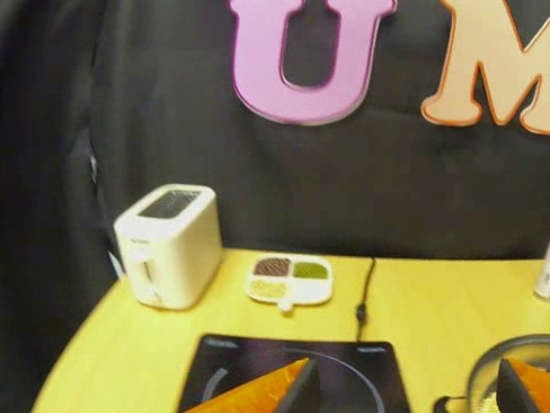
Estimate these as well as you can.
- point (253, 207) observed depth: 764 millimeters.
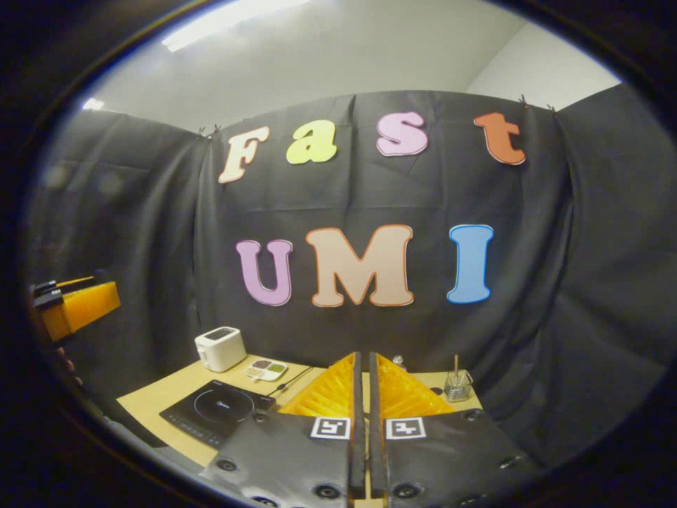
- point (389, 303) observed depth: 777 millimeters.
